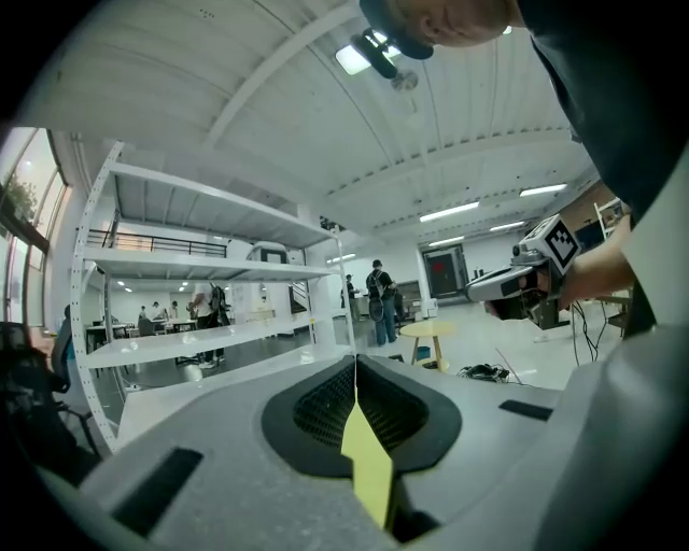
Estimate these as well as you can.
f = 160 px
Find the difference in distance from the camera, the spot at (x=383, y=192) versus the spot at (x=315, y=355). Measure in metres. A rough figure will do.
By about 1.2 m.

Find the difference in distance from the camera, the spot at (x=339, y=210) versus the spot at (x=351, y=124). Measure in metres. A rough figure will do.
By about 1.7 m.

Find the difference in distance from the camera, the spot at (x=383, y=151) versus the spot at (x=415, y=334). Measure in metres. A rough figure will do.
By about 0.3 m.

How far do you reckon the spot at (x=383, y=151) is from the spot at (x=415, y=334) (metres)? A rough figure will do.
Around 2.2 m, point to point.

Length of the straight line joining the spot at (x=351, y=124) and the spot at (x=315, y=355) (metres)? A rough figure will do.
About 2.5 m, straight-line.

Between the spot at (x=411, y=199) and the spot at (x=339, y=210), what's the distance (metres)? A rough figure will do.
Just about 1.5 m.

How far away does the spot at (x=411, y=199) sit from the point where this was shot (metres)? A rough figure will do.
About 3.1 m from the camera.

